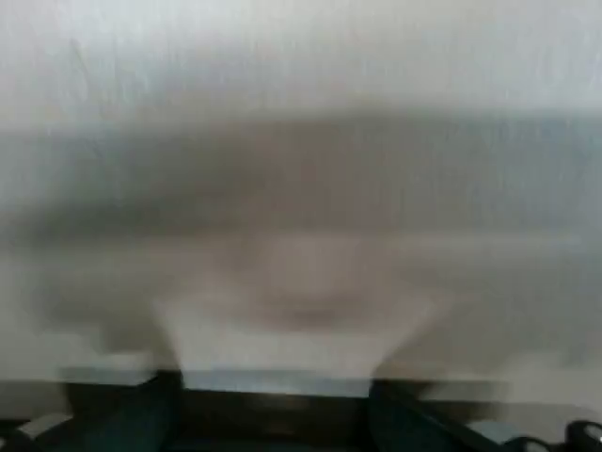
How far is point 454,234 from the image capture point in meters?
0.10

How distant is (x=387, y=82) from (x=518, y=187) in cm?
4.4

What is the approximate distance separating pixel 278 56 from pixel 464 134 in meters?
0.05

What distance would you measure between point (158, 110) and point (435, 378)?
114mm

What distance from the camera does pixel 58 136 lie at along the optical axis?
9.5 centimetres

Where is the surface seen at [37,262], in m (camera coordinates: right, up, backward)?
(-0.080, -0.009, -0.109)

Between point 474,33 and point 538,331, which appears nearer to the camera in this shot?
point 474,33

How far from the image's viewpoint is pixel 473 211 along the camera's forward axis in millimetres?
98

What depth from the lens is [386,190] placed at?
97 mm

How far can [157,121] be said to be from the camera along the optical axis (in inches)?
3.65

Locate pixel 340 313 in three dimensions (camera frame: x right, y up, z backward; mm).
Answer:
(11, -25, -110)

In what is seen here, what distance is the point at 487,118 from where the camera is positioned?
8.9cm

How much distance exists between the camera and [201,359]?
0.388ft

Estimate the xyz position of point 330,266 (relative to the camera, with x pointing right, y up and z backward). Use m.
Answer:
(0.008, -0.010, -0.105)

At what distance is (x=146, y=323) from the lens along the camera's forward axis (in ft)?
0.38

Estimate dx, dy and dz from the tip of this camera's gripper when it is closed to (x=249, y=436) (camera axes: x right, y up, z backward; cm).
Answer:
(-1.0, -2.2, 2.8)

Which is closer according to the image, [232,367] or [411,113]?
[411,113]

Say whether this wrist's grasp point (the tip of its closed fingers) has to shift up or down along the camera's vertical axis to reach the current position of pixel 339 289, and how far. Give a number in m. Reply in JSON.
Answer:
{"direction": "up", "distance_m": 0.034}

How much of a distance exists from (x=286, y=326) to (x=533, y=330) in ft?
0.25

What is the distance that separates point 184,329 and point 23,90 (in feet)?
0.26

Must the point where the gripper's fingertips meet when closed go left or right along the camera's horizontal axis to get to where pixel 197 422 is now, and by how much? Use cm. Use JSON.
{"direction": "left", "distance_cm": 2.9}

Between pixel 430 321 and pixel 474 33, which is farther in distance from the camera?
pixel 430 321

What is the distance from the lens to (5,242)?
107 millimetres

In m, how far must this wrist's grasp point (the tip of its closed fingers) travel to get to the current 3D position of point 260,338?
0.04

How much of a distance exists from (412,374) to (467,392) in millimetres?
20
